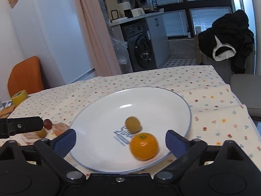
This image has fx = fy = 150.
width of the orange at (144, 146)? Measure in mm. The orange at (144, 146) is approximately 39 mm in width.
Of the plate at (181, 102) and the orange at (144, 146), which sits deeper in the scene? Of the plate at (181, 102) and the orange at (144, 146), the more distant from the viewpoint is the plate.
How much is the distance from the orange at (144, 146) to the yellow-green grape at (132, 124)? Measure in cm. The actual distance between the orange at (144, 146) and the yellow-green grape at (132, 124) is close to 6.8 cm.
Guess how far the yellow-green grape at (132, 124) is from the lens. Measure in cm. The distance from the camera to the yellow-green grape at (132, 124) is 25.5 cm.
